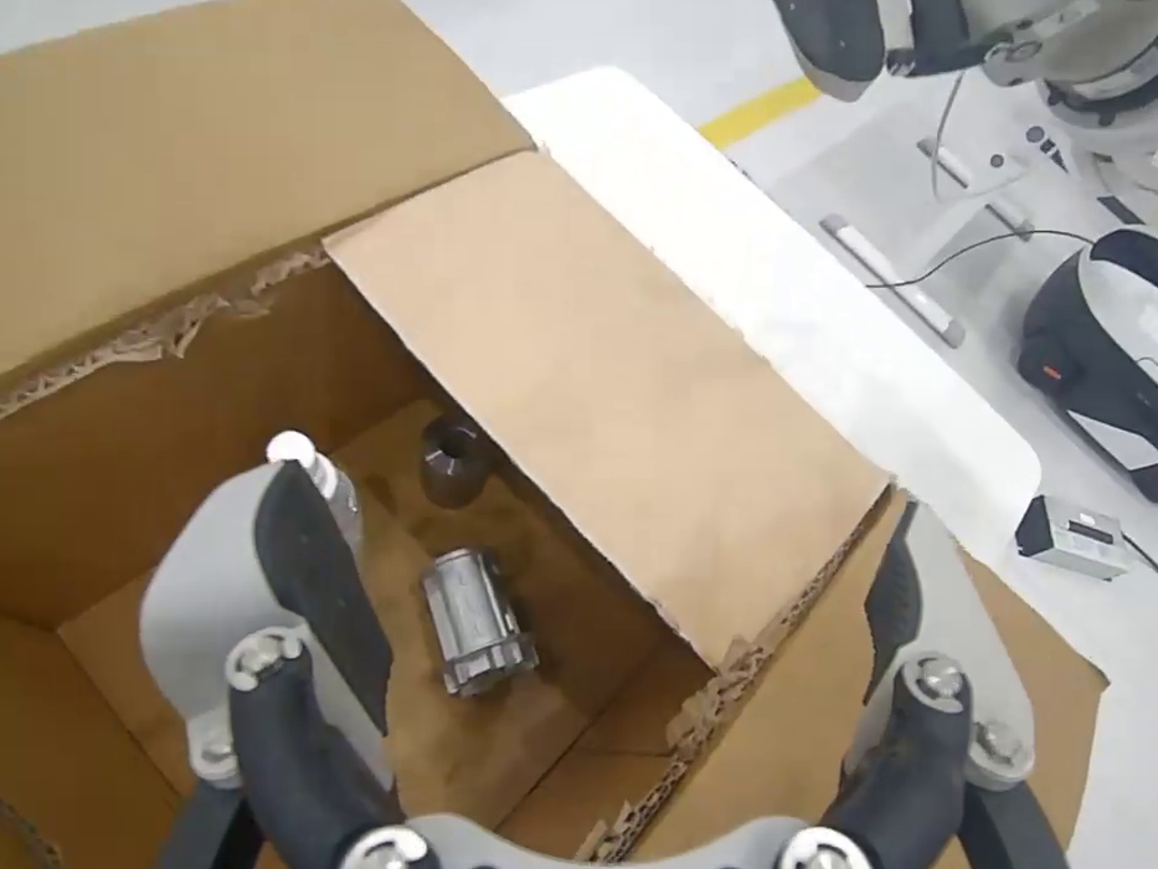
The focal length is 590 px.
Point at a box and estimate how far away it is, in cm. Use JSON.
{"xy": [99, 262], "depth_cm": 19.2}
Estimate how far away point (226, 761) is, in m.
0.074
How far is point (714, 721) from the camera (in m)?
0.198
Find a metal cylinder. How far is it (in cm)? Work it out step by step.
Pixel: (485, 644)
Edge pixels: (437, 633), (509, 605)
Apparent size = √((509 - 437)² + (633 - 605)²) = 77 px
Real size ≈ 3.7 cm
Distance = focal length × real size / apparent size = 590 × 3.7 / 77 = 28.4 cm
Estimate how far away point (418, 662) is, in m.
0.312
